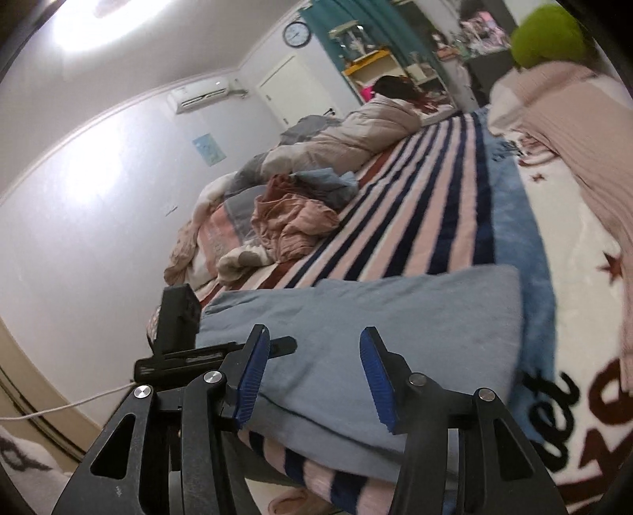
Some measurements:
Pixel [302, 387] is at a depth of 22.2 centimetres.
Pixel [317, 404] is at a depth of 19.4 centimetres.
Pixel [246, 77] is at a depth of 281.6 centimetres.
Pixel [338, 410] is at a depth of 17.6 centimetres.
